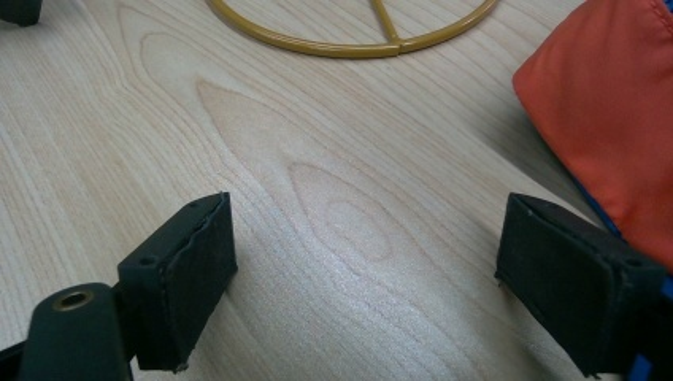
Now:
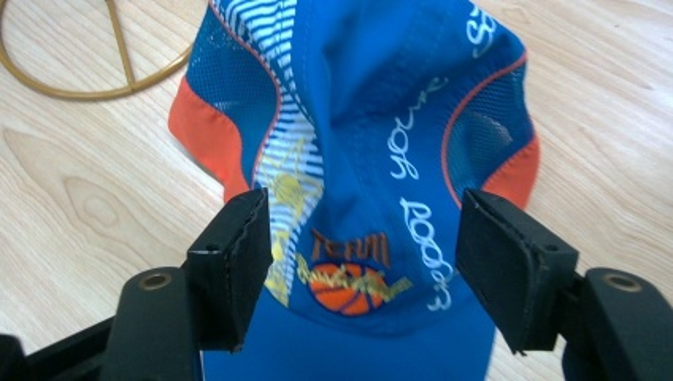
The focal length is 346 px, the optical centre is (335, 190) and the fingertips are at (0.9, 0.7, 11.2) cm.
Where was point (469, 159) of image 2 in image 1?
out of view
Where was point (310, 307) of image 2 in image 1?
out of view
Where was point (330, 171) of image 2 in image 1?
out of view
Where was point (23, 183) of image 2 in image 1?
[219, 160]
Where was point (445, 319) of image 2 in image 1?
out of view
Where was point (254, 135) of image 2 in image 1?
out of view
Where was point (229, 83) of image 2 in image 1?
out of view
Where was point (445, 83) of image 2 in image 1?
out of view
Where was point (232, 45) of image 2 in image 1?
out of view
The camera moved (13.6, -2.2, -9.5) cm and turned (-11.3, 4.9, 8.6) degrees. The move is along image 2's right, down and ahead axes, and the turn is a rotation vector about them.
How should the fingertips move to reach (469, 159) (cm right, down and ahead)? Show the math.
Match in image 1: out of view, so can't triangulate
Depth by eye ≈ 16.0 cm
Right of the camera = (x - centre x) * depth / focal length = (469 - 335) * 16.0 / 346 = 6.2 cm
Down from the camera = (y - centre y) * depth / focal length = (159 - 190) * 16.0 / 346 = -1.4 cm
Offset = (right, down, depth) - fingertips = (6.2, -1.4, 16.0) - (0.9, 0.7, 11.2) = (5.3, -2.1, 4.8) cm
Between the fingers? no
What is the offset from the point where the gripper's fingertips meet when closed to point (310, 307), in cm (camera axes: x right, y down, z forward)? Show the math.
Match in image 1: out of view, so can't triangulate
Depth by eye ≈ 14.4 cm
Right of the camera = (x - centre x) * depth / focal length = (310 - 335) * 14.4 / 346 = -1.0 cm
Down from the camera = (y - centre y) * depth / focal length = (307 - 190) * 14.4 / 346 = 4.9 cm
Offset = (right, down, depth) - fingertips = (-1.0, 4.9, 14.4) - (0.9, 0.7, 11.2) = (-1.9, 4.2, 3.2) cm
Between the fingers? no
